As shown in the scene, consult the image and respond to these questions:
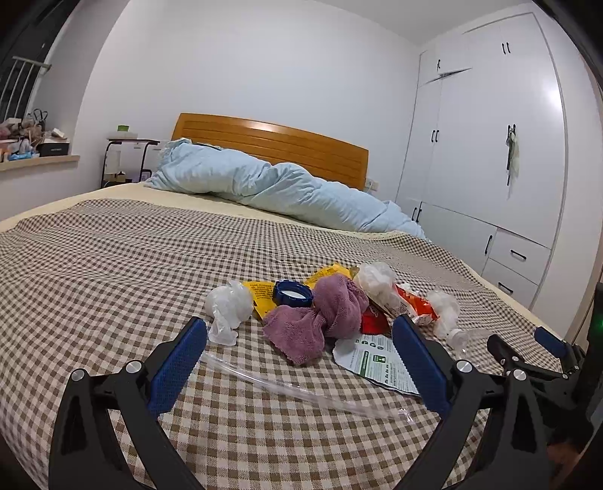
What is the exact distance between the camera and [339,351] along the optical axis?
228 millimetres

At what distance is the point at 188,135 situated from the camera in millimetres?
1658

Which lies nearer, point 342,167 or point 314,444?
point 314,444

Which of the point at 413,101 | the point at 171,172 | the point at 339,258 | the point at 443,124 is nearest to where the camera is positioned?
the point at 339,258

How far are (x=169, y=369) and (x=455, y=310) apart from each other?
0.468m

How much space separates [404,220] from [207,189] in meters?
0.954

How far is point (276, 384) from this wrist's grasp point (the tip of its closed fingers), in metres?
0.085

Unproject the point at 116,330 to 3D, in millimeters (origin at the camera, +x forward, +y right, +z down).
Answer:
(162, -173, 73)

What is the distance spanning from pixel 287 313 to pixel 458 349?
27.9 centimetres

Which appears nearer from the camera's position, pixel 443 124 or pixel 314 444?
pixel 314 444

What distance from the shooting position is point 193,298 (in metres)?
0.258

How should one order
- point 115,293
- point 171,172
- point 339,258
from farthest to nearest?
point 171,172, point 339,258, point 115,293

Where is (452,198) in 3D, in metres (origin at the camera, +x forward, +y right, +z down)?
(1.458, 1.176, -0.421)

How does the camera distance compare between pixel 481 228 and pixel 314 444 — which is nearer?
pixel 314 444

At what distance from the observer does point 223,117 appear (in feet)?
5.495

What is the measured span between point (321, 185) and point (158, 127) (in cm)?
174.7

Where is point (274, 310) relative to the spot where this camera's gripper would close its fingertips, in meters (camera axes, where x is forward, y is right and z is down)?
(0.109, -0.024, 0.026)

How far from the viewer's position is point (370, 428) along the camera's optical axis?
140 millimetres

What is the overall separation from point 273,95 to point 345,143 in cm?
79.7

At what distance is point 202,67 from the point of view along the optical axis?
1.494 metres

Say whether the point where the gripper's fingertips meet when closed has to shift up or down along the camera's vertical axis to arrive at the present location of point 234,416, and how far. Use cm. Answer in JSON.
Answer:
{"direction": "down", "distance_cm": 8.1}

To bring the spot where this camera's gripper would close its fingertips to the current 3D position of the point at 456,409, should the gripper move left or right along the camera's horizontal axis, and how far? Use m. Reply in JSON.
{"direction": "right", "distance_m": 0.046}

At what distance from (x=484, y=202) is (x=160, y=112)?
8.874 feet

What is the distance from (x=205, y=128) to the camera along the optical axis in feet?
5.492

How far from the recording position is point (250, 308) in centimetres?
23.5

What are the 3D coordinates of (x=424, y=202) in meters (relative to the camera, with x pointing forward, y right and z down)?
(1.791, 1.109, -0.444)

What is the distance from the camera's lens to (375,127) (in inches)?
77.16
